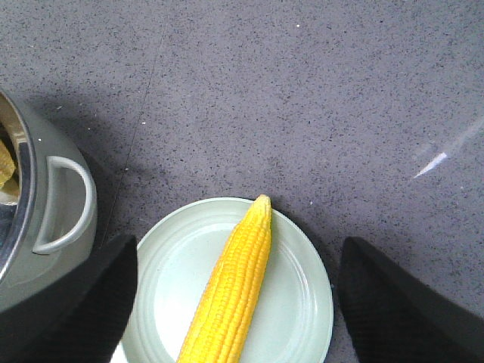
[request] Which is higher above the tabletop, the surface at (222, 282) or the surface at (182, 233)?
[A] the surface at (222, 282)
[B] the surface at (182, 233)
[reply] A
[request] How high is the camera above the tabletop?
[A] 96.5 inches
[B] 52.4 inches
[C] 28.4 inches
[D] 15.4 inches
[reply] D
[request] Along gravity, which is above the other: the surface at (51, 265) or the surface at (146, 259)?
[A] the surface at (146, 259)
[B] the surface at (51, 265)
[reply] B
